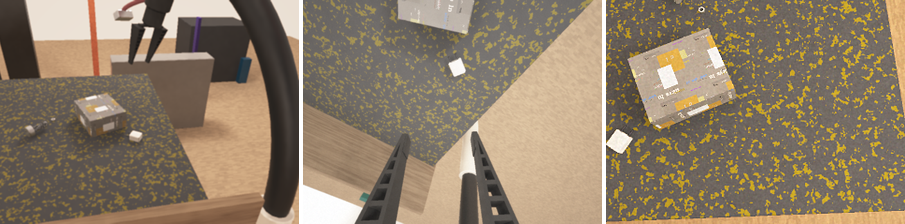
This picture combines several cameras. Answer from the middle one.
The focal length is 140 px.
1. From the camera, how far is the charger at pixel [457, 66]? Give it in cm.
Estimated at 35.6 centimeters.
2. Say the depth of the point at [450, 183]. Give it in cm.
Approximately 230.6 centimeters.
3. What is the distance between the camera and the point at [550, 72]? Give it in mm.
Its depth is about 1188 millimeters.
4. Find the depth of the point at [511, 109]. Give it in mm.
I'd say 1430 millimeters.
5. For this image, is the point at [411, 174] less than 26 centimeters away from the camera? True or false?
false
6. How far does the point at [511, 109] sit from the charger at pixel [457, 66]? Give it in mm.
The distance is about 1232 millimeters.
